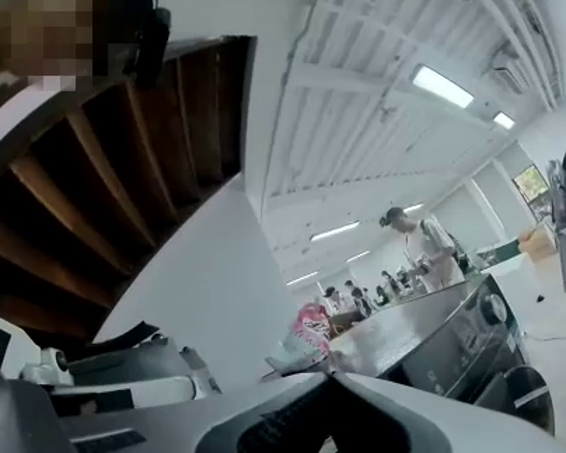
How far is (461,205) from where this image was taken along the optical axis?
4.462 meters

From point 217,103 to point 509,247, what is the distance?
594.6cm

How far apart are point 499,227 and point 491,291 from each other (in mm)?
5755

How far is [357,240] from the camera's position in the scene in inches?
225.44

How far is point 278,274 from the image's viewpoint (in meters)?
1.964

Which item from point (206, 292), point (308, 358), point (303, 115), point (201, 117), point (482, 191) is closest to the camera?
point (308, 358)

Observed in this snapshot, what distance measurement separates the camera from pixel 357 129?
2434 mm

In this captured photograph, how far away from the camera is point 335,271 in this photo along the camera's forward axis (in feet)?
18.505

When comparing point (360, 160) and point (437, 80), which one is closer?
point (437, 80)

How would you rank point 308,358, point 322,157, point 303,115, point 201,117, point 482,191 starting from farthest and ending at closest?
point 482,191 > point 322,157 > point 303,115 > point 201,117 > point 308,358

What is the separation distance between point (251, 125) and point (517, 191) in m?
5.977

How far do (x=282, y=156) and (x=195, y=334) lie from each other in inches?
78.06

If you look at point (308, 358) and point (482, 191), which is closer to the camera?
point (308, 358)

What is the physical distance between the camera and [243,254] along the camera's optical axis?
1975mm

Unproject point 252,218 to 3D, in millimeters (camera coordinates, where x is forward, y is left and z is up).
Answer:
(2174, 302, 86)

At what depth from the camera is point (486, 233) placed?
383.3cm

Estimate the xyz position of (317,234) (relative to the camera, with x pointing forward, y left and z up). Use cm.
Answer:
(447.4, -72.1, -17.0)

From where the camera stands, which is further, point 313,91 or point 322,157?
point 322,157

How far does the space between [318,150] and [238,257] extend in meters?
1.577

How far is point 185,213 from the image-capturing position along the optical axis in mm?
1920

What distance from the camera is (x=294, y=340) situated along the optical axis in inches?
21.30

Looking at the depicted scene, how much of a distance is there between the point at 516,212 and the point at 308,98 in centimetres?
553.5

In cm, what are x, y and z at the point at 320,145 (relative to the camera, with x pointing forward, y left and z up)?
(247.6, -41.3, 97.4)
